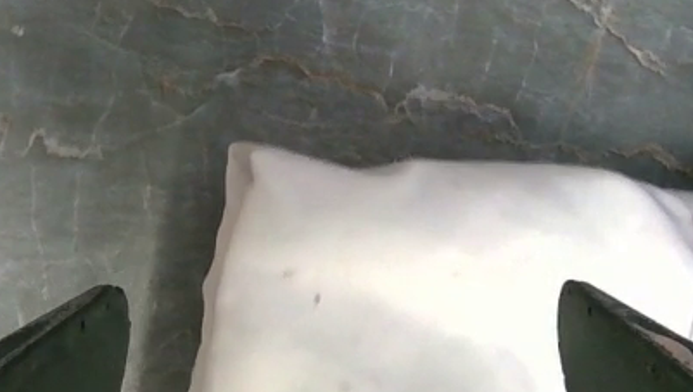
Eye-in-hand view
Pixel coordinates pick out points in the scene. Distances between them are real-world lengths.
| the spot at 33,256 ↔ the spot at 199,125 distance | 5.1 cm. |
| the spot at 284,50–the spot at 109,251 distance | 6.7 cm. |
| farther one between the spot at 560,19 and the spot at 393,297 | The spot at 560,19. |
